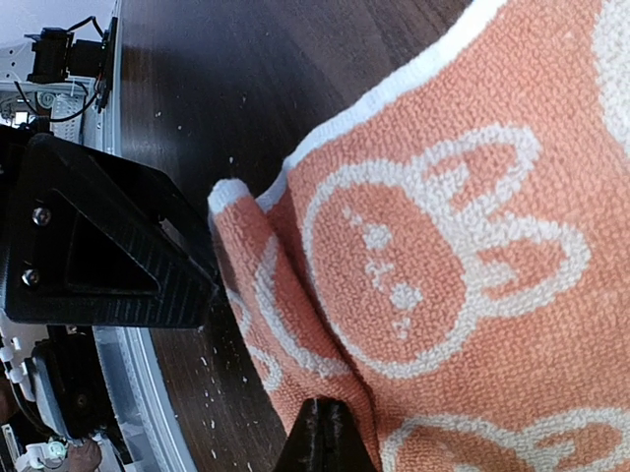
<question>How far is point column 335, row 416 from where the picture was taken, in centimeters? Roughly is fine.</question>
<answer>8 centimeters</answer>
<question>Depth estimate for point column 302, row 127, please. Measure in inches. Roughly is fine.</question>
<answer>4 inches</answer>
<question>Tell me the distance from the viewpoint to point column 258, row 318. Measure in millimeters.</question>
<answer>92 millimeters</answer>
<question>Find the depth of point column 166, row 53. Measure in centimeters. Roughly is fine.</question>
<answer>21 centimeters</answer>
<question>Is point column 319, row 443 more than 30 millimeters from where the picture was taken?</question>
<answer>yes</answer>
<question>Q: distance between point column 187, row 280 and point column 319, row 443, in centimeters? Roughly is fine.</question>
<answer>6 centimeters</answer>
